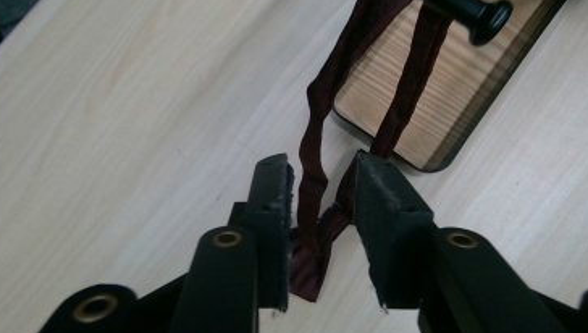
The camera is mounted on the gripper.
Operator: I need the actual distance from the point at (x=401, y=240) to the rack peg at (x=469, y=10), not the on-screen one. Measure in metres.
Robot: Looks like 0.06 metres.
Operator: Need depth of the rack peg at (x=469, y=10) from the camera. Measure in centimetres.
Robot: Approximately 9 centimetres.
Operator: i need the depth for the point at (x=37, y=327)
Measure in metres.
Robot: Roughly 0.28 metres.
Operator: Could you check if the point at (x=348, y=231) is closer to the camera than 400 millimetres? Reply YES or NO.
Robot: YES.
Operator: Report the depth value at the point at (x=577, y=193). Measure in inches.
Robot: 10 inches, roughly.
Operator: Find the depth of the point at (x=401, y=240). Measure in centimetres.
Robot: It's 8 centimetres away.
